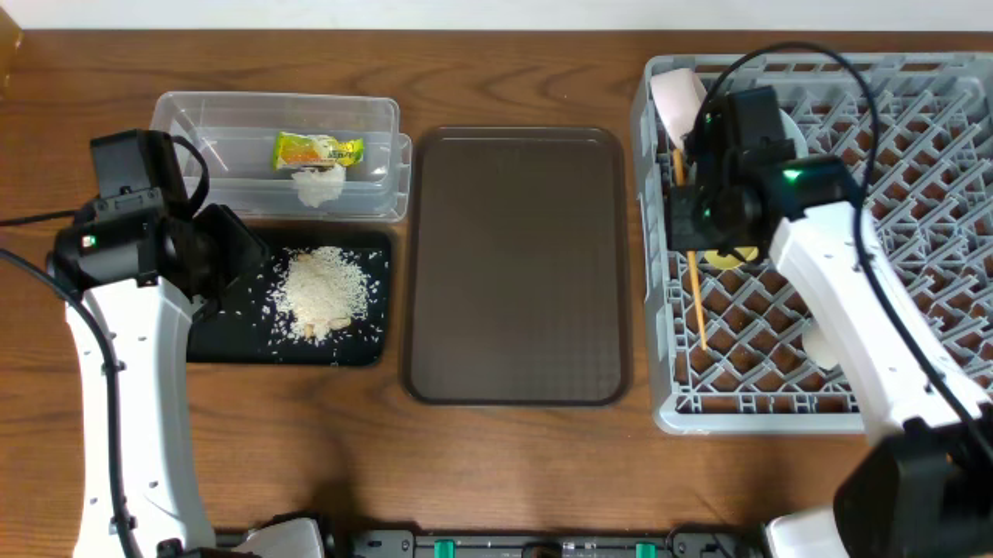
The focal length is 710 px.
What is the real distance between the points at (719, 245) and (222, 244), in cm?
48.4
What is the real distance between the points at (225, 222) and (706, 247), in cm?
46.9
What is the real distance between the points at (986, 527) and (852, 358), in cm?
12.7
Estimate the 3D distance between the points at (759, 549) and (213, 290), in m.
0.583
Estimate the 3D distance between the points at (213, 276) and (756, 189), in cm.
46.1
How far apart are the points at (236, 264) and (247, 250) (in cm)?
1.6
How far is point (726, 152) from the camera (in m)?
0.621
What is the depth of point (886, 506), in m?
0.430
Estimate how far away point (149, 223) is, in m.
0.478
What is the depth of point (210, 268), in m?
0.604
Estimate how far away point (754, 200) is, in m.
0.547
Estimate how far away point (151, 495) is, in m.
0.406
